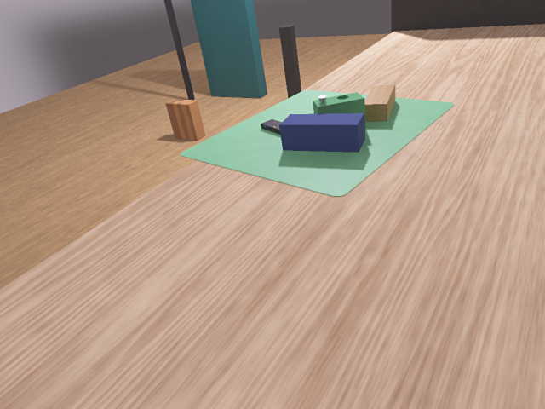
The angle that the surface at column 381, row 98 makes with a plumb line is 90°.
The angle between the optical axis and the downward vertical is 60°.
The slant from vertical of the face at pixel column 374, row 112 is 0°.
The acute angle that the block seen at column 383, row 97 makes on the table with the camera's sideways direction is 69°.
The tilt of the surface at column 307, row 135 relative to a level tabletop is 90°.
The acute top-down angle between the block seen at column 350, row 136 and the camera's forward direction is 63°.
